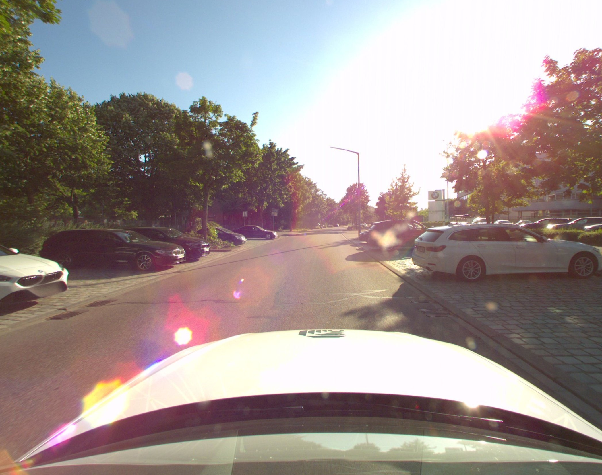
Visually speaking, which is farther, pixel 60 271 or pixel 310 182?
pixel 310 182

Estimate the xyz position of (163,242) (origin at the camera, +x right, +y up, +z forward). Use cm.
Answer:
(-559, -17, 1183)

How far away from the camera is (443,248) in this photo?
682 centimetres

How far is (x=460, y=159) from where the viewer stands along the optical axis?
16.9 m

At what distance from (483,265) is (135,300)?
8.45 m

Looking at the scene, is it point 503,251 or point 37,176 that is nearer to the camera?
point 503,251

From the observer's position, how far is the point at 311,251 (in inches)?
602

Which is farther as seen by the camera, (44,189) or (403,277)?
(44,189)

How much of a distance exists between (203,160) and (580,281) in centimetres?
1595

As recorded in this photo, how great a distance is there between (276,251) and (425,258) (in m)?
10.1

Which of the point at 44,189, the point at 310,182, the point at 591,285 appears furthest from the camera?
the point at 310,182

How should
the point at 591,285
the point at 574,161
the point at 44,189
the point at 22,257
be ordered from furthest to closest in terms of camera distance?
the point at 44,189 > the point at 574,161 > the point at 22,257 > the point at 591,285

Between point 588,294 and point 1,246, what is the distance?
12.8 m

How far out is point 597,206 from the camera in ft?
165

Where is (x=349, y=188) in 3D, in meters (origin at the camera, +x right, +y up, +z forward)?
(11.05, 10.83, 60.82)

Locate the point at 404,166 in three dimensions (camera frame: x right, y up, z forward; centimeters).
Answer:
(1506, 1018, 3893)

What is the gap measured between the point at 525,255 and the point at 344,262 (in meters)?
5.73

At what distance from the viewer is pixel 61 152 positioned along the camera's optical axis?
14.8m

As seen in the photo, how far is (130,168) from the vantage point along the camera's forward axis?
68.9ft

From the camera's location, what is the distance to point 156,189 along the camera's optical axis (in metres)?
26.5

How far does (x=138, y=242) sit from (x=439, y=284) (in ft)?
34.1

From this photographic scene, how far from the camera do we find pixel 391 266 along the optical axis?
962cm

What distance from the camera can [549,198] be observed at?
5420cm
